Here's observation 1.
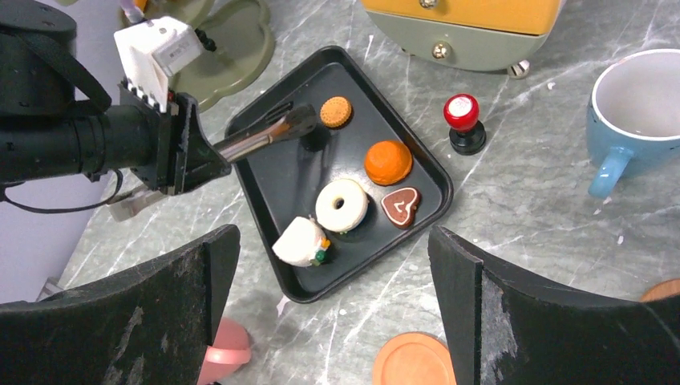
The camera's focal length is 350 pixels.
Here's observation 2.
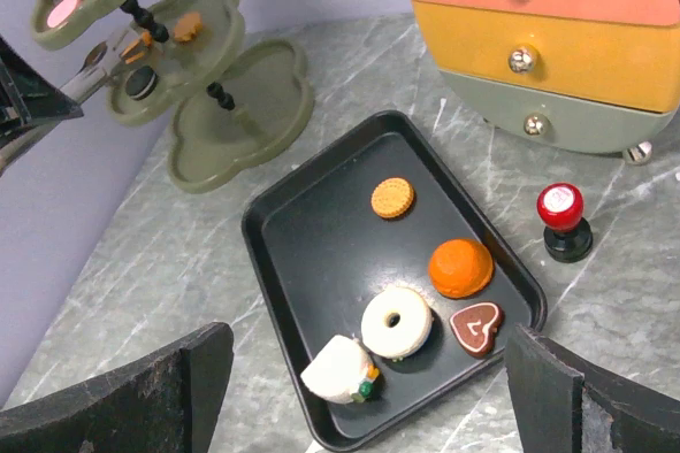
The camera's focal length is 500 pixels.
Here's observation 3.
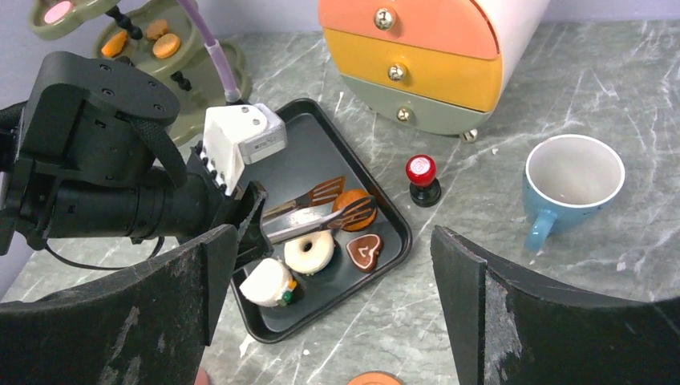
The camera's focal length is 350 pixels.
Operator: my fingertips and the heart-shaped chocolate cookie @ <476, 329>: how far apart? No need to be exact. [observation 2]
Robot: From the fingertips, the distance to the heart-shaped chocolate cookie @ <476, 329> comes to 31 cm.
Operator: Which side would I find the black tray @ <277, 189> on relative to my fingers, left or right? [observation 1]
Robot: Compared with the jaws, the black tray @ <277, 189> is off to the left.
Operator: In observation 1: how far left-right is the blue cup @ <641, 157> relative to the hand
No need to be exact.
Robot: Taken left-right from the claw, the blue cup @ <641, 157> is located 24 cm right.
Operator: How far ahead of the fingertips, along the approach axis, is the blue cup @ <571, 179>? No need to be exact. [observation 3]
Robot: The forward distance from the fingertips along the tool axis to the blue cup @ <571, 179> is 17 cm.
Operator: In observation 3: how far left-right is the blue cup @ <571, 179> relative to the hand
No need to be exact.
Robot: The lateral offset of the blue cup @ <571, 179> from the gripper fingertips is 25 cm right.
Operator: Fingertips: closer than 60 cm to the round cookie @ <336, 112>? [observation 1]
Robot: yes
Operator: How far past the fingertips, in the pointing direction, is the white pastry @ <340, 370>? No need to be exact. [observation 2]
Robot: Projected onto the approach axis, the distance from the fingertips to the white pastry @ <340, 370> comes to 14 cm.
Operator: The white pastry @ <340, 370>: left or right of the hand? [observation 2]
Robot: Horizontally, the white pastry @ <340, 370> is offset from the gripper to the left.
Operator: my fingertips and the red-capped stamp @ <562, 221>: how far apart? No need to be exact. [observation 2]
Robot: The distance from the fingertips to the red-capped stamp @ <562, 221> is 29 cm.
